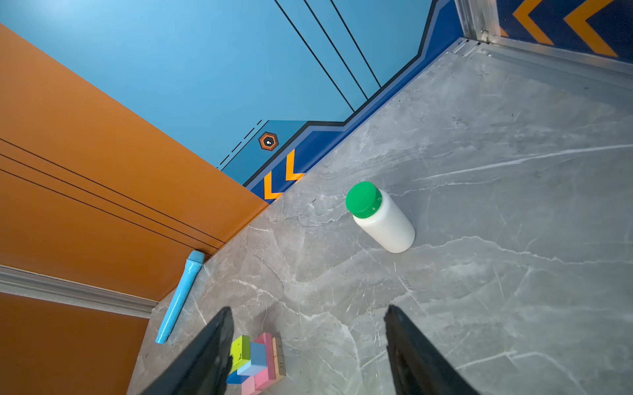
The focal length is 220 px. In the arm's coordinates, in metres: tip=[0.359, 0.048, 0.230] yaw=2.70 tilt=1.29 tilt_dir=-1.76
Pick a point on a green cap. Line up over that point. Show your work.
Green cap: at (363, 200)
Going straight down, the gripper lands at: (452, 365)
Gap right in the picture ≈ -0.009 m
Gap up in the picture ≈ 0.134 m
Picture right, in the arm's axes = (cos(yaw), sin(yaw)) = (cos(2.70), sin(2.70)) = (-0.904, 0.427)
Picture up, in the arm's axes = (-sin(yaw), cos(yaw)) = (-0.427, -0.904)
Move = gap right × picture right + gap up × picture up = -0.009 × (-0.904, 0.427) + 0.134 × (-0.427, -0.904) = (-0.049, -0.125) m
Goal = tip + move = (0.359, 0.048) + (-0.049, -0.125) = (0.310, -0.077) m
Distance to move = √((-0.049)² + (-0.125)²) = 0.134 m
Lined up before moving (within 0.02 m)? 0.134 ≥ 0.02, so no
